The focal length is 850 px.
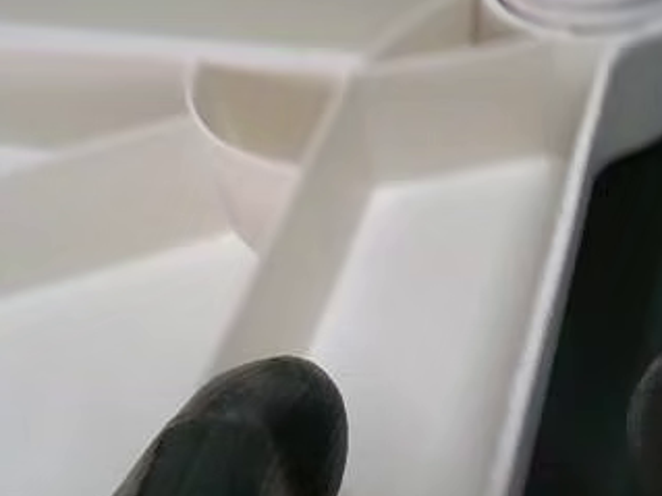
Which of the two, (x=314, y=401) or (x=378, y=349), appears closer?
(x=314, y=401)

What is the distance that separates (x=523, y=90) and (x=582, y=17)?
20 mm

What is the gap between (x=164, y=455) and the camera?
0.072 metres

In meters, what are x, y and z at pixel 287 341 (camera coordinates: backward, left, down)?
(-0.172, 0.009, 0.019)

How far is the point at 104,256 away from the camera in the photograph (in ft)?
0.700

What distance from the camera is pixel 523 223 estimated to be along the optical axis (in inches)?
7.61

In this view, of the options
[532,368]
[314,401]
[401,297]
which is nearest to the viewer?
[314,401]

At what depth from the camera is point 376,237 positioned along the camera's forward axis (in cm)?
20.1

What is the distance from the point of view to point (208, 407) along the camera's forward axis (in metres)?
0.080

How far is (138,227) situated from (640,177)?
128 millimetres

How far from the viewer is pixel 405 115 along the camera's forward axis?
0.202 m

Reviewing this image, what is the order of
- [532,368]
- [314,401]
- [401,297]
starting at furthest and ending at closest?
[401,297], [532,368], [314,401]

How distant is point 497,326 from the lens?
0.572 ft

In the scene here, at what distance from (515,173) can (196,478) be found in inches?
5.96

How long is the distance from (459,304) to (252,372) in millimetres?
99

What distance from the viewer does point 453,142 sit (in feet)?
0.671

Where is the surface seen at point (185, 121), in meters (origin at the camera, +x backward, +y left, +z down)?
(-0.205, 0.033, -0.029)

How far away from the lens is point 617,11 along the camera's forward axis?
0.600ft

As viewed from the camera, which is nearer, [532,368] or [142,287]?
[532,368]

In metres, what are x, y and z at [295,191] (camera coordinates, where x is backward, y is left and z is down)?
(-0.179, 0.007, -0.011)

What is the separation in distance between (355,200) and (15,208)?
78mm

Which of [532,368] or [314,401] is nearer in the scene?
[314,401]

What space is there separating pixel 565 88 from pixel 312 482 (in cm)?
13.3
